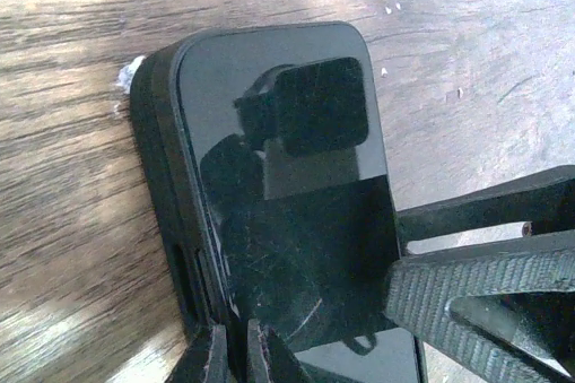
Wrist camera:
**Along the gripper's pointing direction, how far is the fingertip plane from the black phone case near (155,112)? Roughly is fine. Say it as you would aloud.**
two centimetres

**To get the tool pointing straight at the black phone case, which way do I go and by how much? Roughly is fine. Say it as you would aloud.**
left two centimetres, up five centimetres

